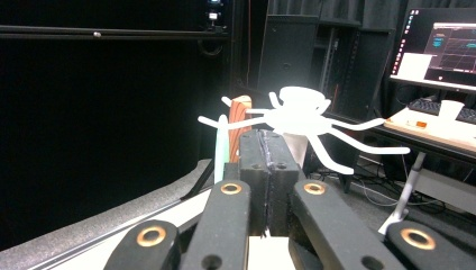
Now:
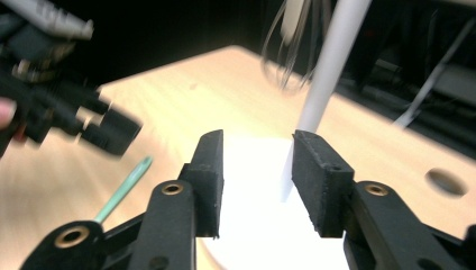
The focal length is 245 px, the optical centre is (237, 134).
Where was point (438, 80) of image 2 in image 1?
[416, 184]
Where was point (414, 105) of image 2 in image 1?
[401, 205]
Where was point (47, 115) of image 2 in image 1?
out of view
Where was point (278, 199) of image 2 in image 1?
out of view
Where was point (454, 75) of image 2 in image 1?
[428, 180]
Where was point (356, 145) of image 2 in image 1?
out of view
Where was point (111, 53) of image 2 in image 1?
[109, 170]
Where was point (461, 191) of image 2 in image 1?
out of view
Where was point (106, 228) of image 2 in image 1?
out of view
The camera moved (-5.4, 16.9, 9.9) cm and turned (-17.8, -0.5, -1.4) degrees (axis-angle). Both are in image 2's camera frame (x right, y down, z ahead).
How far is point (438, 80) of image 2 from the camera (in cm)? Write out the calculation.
In image 1: (416, 184)
Lens distortion: small
With the camera's turn undone = (416, 184) rotated by (17.8, 0.5, 1.4) degrees = (416, 112)
Shift in y = 112 - 80 = 32 px
Pixels from centre = 112 - 134 = -22 px
Depth = (focal length * move down - pixels from centre * move ahead) / shift = (245 * 16.9 - (-22) * 9.9) / 32 = (4140.5 - (-217.8)) / 32 = 4358.3 / 32 = 136.2 cm
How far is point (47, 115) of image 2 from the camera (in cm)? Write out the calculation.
In image 1: out of view, so can't triangulate
Depth ~ 19.6 cm
